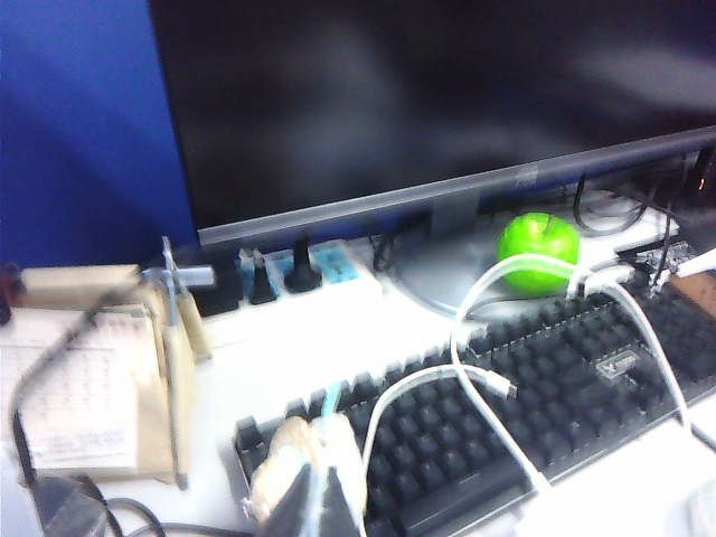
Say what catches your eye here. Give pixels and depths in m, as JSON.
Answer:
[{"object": "teal beak", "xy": [331, 401], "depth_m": 0.387}]

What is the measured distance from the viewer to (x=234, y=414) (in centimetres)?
42.2

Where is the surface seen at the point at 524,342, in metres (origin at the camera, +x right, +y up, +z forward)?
(0.138, -0.064, 0.448)

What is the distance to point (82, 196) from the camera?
48.2cm

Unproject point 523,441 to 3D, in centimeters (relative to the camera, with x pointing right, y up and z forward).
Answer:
(11.2, -12.3, 36.6)

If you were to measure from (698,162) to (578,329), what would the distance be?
0.374 m

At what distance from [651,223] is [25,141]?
723mm

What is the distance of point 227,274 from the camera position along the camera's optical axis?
1.494 ft

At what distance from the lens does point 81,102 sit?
43.8 centimetres

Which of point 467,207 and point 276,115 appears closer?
point 276,115

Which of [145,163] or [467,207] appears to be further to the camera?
[467,207]

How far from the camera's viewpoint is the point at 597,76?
465 mm

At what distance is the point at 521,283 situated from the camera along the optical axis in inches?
20.47

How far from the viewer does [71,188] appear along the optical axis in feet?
1.558

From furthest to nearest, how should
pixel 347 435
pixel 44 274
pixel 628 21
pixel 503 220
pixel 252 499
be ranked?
pixel 503 220 > pixel 628 21 > pixel 44 274 > pixel 347 435 > pixel 252 499

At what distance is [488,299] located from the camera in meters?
0.531

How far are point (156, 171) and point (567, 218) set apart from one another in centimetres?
51.9

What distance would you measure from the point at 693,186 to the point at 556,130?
1.077 ft
